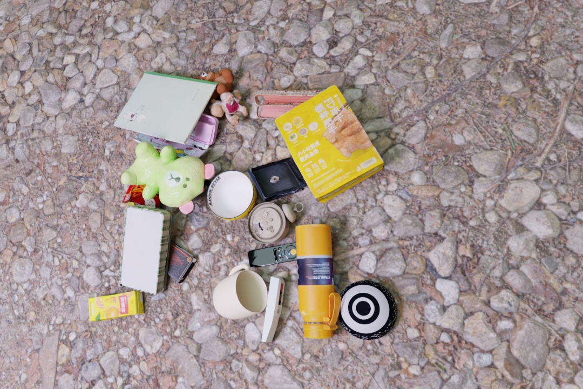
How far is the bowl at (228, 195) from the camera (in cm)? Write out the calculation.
Endpoints: (206, 194), (256, 194)
Real span: about 11.8 cm
Span in pixels = 256 - 206 = 50 px
Focal length: about 500 px
Depth = focal length * real span / span in pixels = 500 * 11.8 / 50 = 118.0 cm
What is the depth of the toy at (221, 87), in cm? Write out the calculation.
Endpoints: (196, 78), (232, 90)
Real span: about 10.0 cm
Span in pixels = sqrt((232 - 196)^2 + (90 - 78)^2) = 38 px
Depth = focal length * real span / span in pixels = 500 * 10.0 / 38 = 131.6 cm
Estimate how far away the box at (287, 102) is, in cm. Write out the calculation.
Endpoints: (250, 97), (311, 97)
Real span: about 14.5 cm
Span in pixels = 311 - 250 = 61 px
Depth = focal length * real span / span in pixels = 500 * 14.5 / 61 = 118.9 cm
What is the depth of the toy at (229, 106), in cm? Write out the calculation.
Endpoints: (213, 100), (246, 116)
Real span: about 9.2 cm
Span in pixels = sqrt((246 - 213)^2 + (116 - 100)^2) = 37 px
Depth = focal length * real span / span in pixels = 500 * 9.2 / 37 = 124.3 cm
